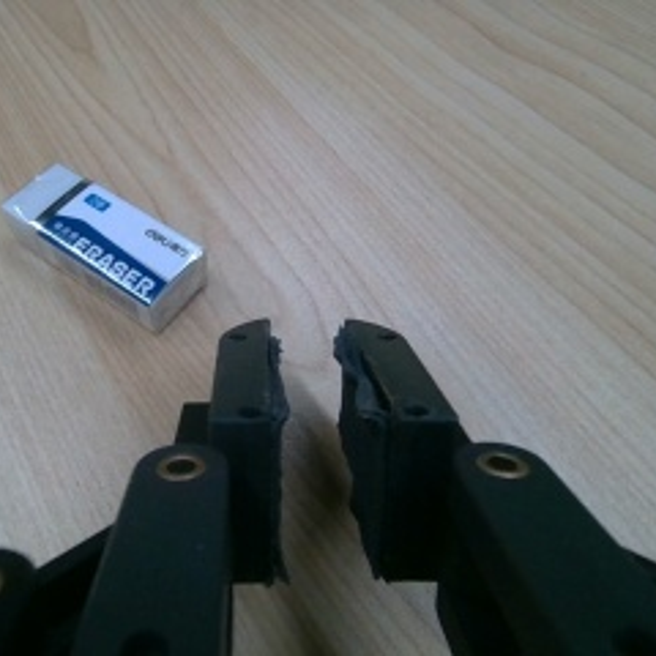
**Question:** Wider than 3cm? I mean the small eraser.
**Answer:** no

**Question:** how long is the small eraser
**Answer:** Estimated 4.3cm.

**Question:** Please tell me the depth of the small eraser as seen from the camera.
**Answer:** I'd say 12.0cm.

